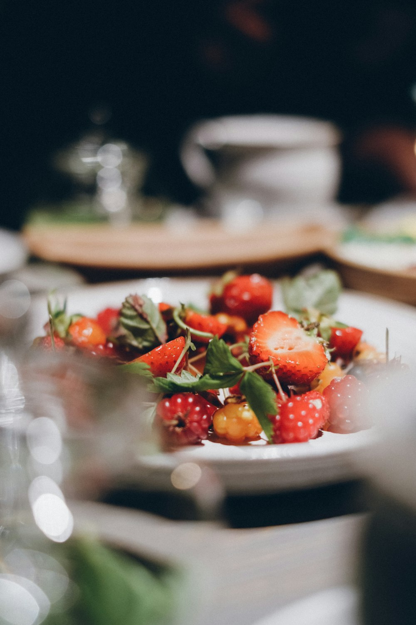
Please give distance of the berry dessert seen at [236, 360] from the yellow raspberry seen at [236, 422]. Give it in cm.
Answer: 2.2
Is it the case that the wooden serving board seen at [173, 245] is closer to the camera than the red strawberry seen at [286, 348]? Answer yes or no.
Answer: no
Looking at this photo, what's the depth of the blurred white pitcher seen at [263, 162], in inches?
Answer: 27.4
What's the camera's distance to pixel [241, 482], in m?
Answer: 0.275
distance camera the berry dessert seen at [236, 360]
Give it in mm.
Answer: 300
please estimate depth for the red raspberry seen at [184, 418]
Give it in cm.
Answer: 28.9
